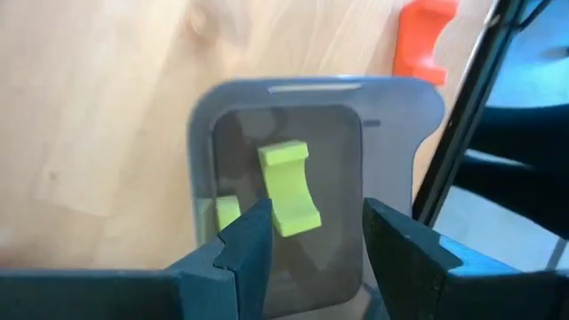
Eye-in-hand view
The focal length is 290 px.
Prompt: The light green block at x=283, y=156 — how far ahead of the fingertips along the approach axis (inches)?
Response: 3.5 inches

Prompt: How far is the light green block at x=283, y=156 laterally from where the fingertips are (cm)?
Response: left: 1.3 centimeters

